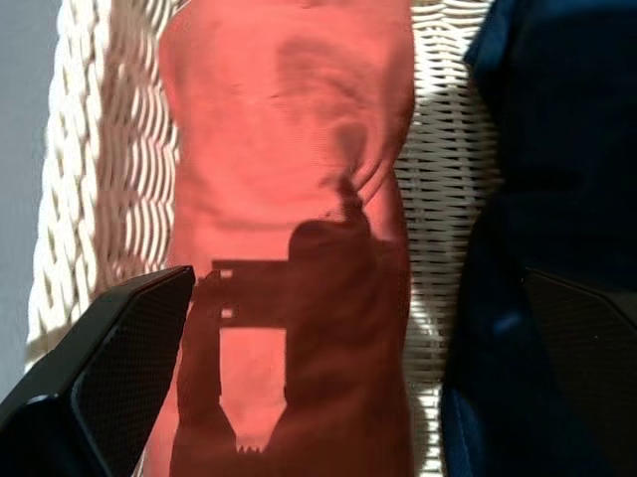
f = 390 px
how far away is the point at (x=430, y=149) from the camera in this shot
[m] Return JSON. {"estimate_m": 0.193}
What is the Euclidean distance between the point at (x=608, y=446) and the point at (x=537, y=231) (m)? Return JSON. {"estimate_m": 0.090}
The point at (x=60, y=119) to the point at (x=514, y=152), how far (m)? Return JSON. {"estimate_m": 0.170}
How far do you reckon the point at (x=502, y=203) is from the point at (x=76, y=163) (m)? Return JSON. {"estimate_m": 0.160}
